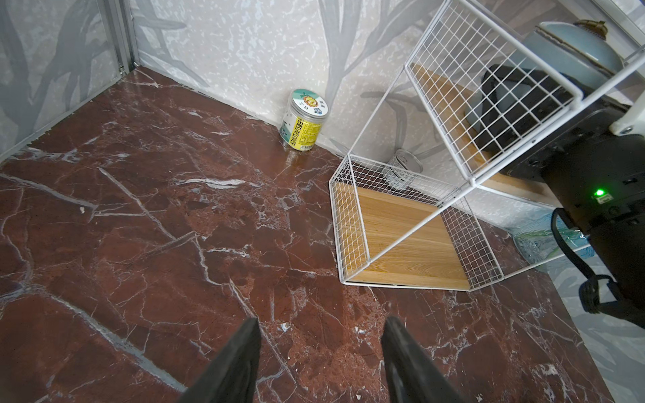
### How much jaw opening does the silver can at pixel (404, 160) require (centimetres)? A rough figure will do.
9

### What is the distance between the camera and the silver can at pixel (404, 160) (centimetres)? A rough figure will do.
53

